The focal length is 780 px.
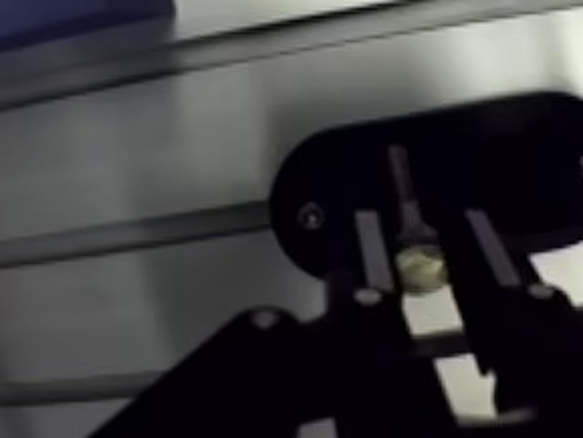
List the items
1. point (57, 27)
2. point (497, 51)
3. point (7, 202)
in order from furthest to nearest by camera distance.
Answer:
point (7, 202) > point (497, 51) > point (57, 27)

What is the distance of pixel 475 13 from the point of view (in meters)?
0.218

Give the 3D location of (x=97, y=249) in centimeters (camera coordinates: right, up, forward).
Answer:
(-6.1, -1.0, 24.1)

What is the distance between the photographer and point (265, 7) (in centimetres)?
21.3

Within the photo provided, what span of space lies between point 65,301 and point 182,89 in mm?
78

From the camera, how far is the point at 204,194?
22.8 centimetres

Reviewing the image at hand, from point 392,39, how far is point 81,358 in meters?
0.140

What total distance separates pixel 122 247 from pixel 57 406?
0.063 metres

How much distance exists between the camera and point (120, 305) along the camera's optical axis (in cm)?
24.0

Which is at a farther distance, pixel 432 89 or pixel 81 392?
pixel 81 392

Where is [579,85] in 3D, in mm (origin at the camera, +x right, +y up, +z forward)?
(84, 38, 213)

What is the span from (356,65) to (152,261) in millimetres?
85

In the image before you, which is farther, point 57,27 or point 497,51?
point 497,51

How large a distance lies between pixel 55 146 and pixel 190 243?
0.167 feet

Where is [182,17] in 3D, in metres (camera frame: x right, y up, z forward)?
(-0.031, 0.058, 0.215)

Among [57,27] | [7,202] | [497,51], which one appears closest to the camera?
[57,27]

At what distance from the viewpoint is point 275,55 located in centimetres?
21.8

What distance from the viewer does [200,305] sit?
0.238 m

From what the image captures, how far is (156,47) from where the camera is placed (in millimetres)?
220

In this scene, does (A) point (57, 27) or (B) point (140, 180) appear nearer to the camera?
(A) point (57, 27)

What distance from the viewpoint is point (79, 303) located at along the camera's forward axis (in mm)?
240

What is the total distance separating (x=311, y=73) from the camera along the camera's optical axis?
0.218 meters

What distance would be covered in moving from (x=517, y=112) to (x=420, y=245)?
0.057 metres
